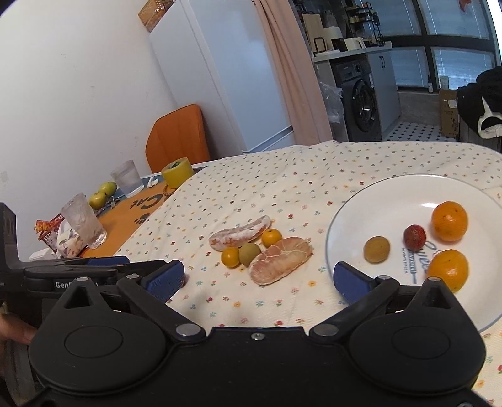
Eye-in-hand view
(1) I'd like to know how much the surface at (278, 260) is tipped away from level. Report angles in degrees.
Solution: About 28°.
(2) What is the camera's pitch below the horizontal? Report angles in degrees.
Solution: About 31°.
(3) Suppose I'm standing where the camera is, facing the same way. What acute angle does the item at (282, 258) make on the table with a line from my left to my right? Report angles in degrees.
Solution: About 28°.
